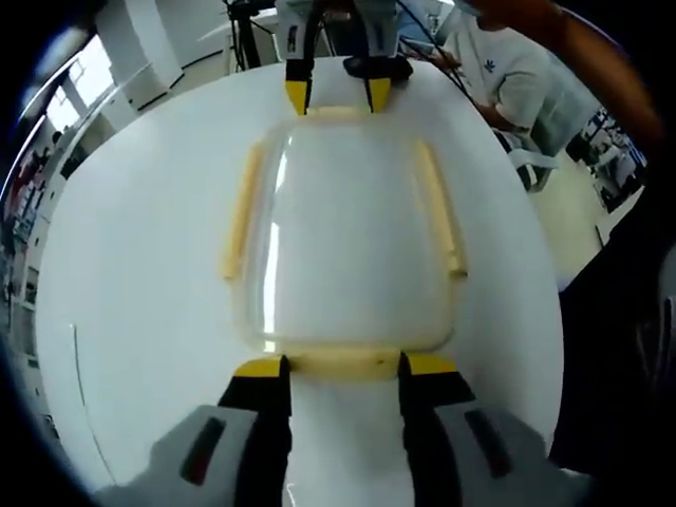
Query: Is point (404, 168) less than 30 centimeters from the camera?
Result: Yes.
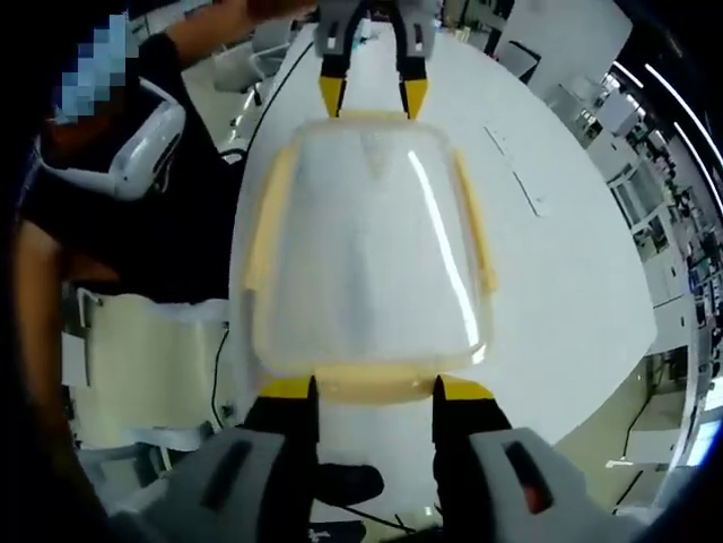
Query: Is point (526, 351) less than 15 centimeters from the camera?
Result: No.
